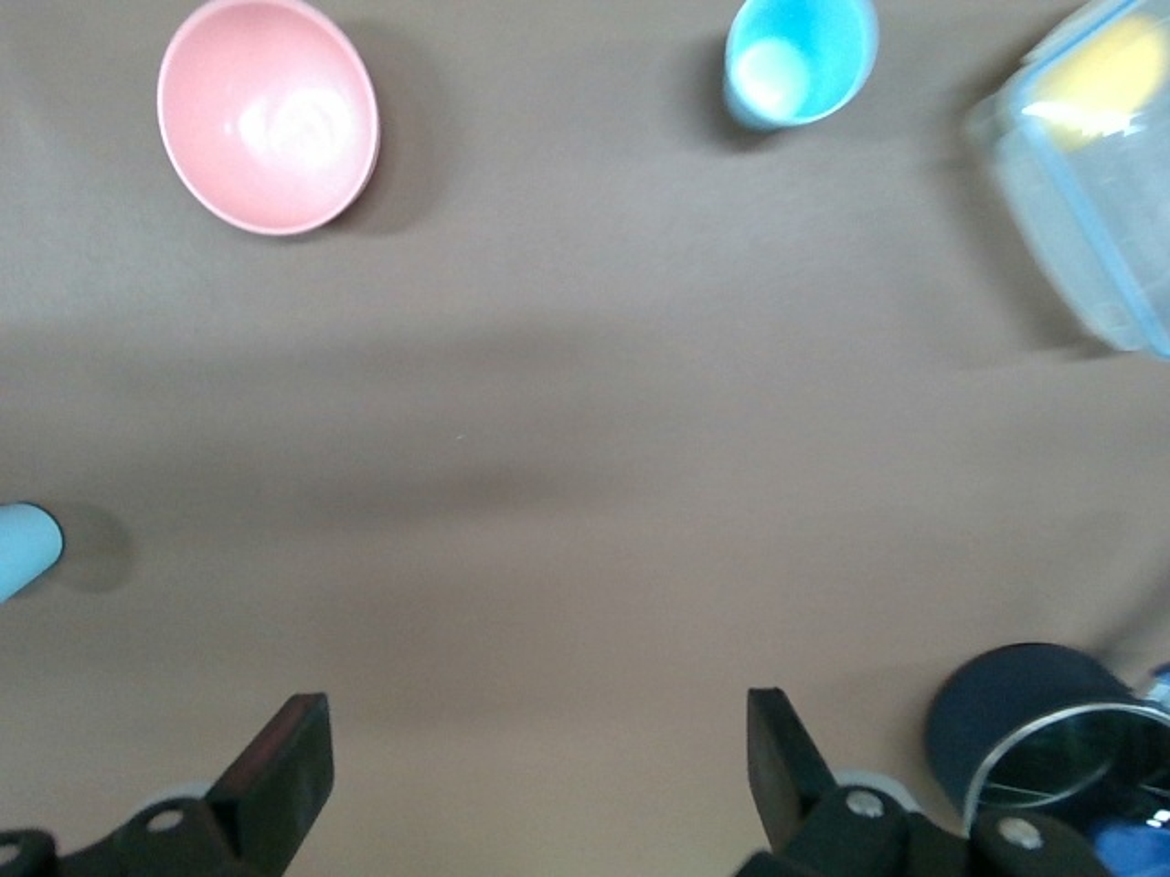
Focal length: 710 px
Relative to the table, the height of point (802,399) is 0.000 m.
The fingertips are 0.357 m off the table.
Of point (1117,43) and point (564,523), point (1117,43) is higher.
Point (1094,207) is 0.060 m above the table.
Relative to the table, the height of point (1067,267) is 0.050 m.
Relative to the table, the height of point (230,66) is 0.026 m.
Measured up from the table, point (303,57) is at 0.020 m.
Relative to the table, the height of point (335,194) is 0.017 m.
